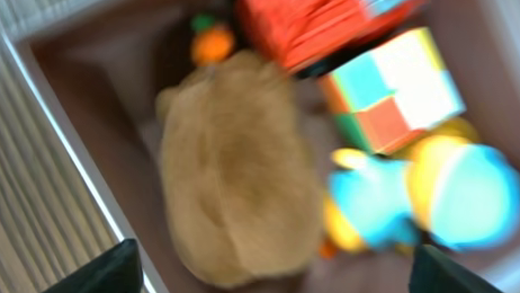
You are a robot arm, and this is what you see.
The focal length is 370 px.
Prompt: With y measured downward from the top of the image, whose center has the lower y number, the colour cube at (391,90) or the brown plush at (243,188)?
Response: the colour cube

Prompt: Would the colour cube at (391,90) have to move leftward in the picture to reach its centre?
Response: yes

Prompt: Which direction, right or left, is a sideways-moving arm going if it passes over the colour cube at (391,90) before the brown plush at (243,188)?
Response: left

